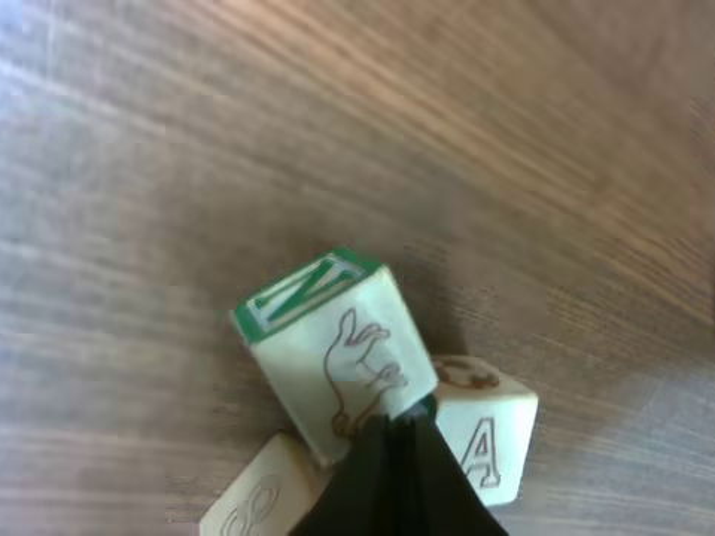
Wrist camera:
measured depth of the spot at 693,322:
7.1 inches
distance the spot at 693,322 to the cube located at 486,432:
5.0 inches
the cube located at 486,432 observed depth:
4.3 inches
distance camera to the spot at 185,317:
4.3 inches
further back: the spot at 535,380 or the spot at 170,359:
The spot at 535,380
